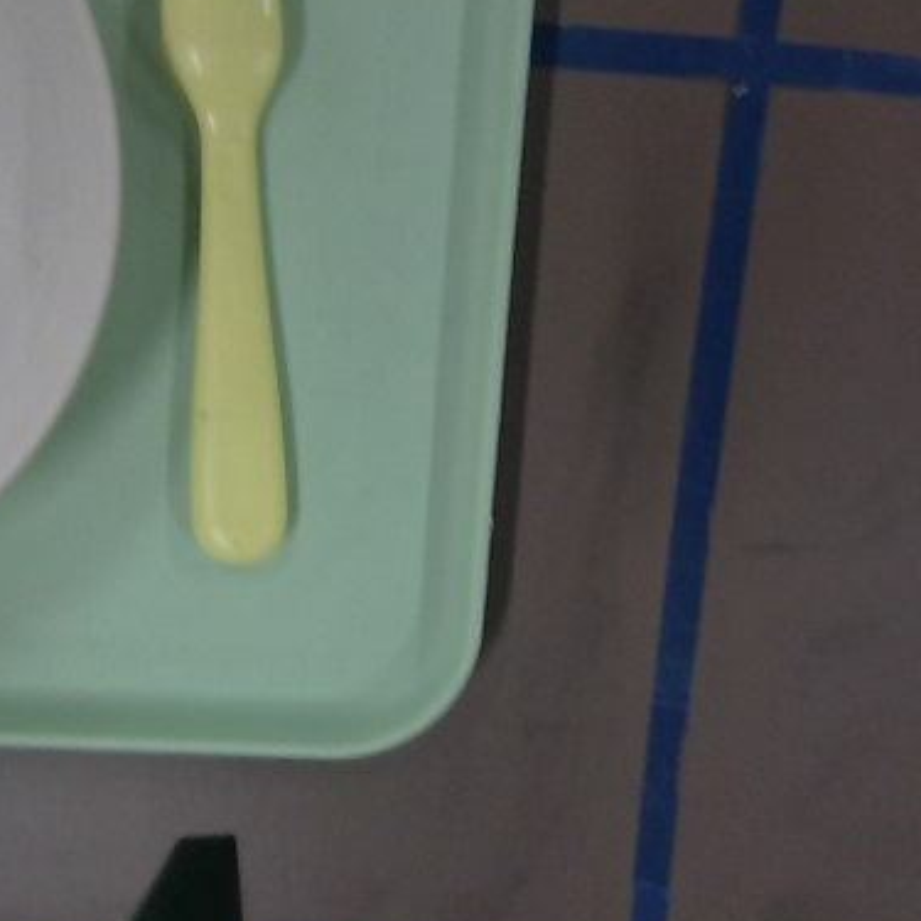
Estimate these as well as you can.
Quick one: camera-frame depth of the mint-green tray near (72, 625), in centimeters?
27.5 cm
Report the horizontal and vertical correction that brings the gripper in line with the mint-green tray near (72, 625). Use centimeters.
left by 11.4 cm; up by 0.3 cm
